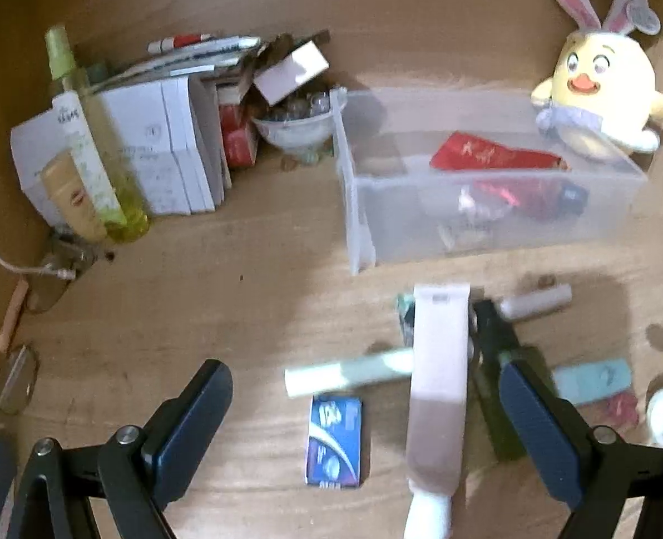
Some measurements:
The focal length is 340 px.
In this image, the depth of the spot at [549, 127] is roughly 0.317 m.
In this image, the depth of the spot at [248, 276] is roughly 0.253 m.
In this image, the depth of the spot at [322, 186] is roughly 0.324 m.
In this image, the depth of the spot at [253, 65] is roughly 0.299 m.
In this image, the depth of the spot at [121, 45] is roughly 0.295 m.
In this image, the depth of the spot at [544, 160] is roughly 0.246 m.
